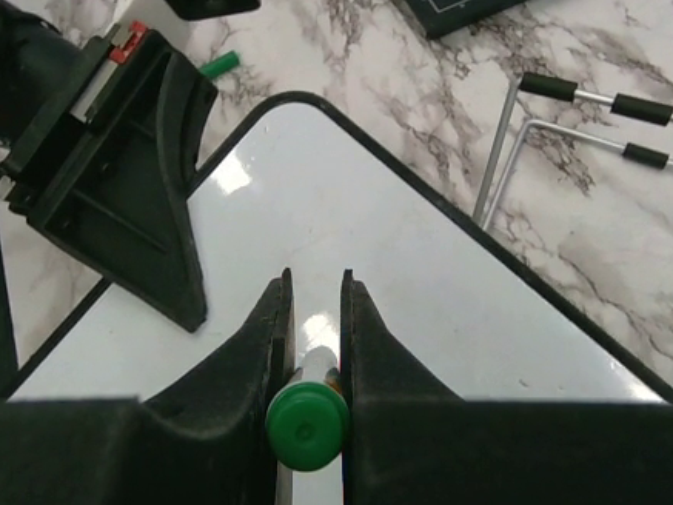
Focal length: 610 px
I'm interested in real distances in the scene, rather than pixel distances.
Euclidean point (428, 22)–point (664, 491)	43.6 centimetres
3D dist point (488, 23) to point (19, 354)	40.2 centimetres
point (151, 265) depth estimate	26.6 centimetres
depth at point (248, 254)	26.7 centimetres
point (428, 22) depth estimate	43.0 centimetres
far object point (664, 491) vs point (492, 302)	Point (492, 302)
camera depth of point (488, 23)	44.5 centimetres
